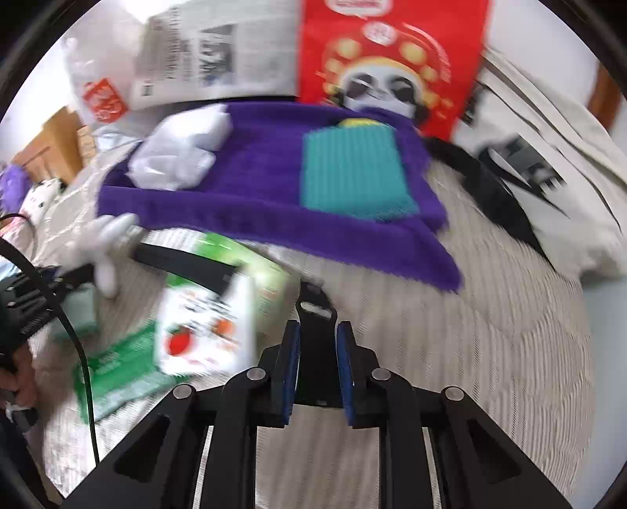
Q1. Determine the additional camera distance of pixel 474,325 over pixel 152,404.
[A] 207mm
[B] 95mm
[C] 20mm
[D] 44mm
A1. D

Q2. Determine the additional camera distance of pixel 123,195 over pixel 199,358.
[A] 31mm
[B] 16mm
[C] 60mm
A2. C

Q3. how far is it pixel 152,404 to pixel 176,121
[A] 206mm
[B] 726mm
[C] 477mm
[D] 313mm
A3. D

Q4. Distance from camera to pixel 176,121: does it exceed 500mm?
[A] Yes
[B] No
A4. B

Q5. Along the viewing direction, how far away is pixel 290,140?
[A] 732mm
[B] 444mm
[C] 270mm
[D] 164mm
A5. C

